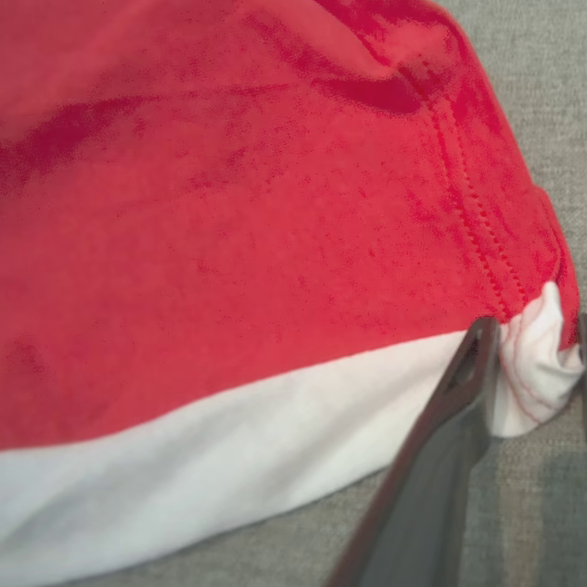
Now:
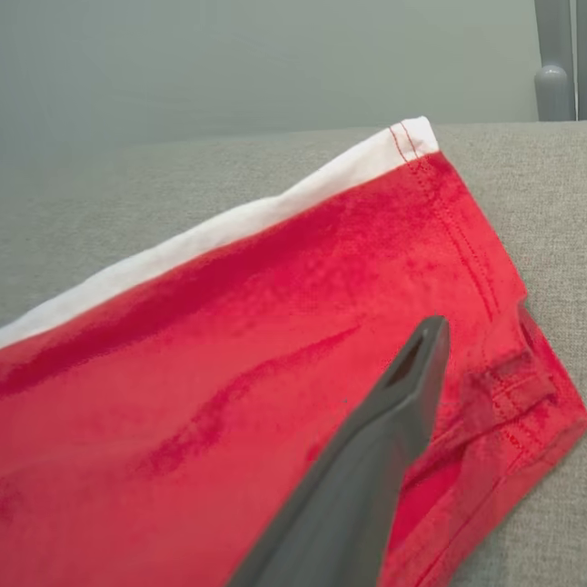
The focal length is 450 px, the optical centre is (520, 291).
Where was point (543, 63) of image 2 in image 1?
out of view
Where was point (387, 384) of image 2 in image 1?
on the gripper
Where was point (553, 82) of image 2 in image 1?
out of view
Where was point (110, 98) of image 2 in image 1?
out of view
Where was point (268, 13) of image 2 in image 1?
out of view
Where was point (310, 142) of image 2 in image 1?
out of view
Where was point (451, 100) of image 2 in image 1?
out of view
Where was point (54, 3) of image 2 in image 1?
out of view
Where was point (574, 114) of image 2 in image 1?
out of view
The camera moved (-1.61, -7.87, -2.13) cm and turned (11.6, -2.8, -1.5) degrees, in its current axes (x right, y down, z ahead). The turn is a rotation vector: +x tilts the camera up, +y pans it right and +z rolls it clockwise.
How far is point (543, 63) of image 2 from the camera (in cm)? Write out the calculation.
Match in image 1: out of view, so can't triangulate
Depth: about 51.1 cm
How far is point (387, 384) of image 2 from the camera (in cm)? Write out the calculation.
Match in image 1: it moves with the camera, so can't triangulate
Depth: about 8.5 cm
